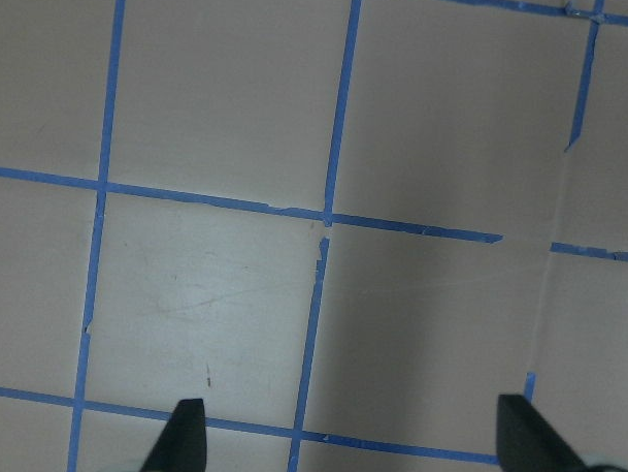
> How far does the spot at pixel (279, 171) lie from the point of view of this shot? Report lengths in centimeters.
About 50 cm
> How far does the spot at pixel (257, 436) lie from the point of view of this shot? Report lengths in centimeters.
About 52 cm
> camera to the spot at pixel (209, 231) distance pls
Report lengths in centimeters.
About 50 cm
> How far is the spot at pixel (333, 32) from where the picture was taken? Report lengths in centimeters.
About 49 cm
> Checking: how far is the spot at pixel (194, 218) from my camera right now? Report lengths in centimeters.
About 50 cm
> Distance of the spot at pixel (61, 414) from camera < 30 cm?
Nope
